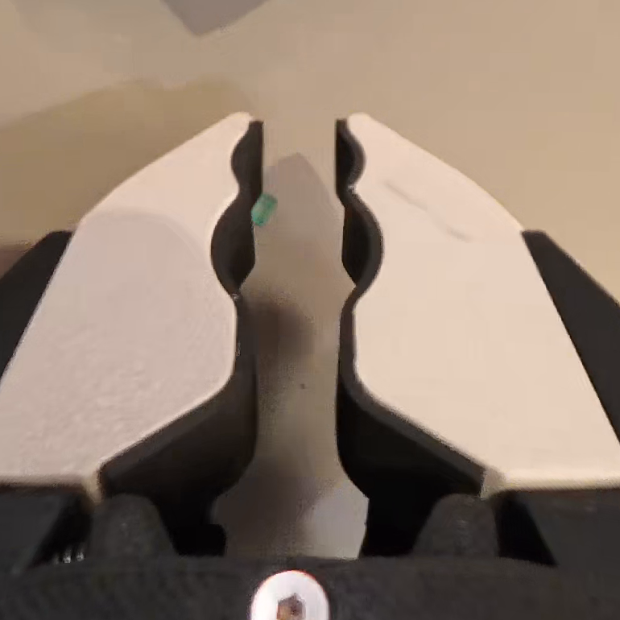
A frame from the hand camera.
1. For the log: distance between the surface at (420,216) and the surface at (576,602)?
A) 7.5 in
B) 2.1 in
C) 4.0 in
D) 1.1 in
B
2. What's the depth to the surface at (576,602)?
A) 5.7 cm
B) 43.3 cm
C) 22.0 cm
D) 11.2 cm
A
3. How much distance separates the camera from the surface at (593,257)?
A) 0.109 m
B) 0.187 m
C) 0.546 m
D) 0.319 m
B
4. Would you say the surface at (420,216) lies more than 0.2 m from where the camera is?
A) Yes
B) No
B
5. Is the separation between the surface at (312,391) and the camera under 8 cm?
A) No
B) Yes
A
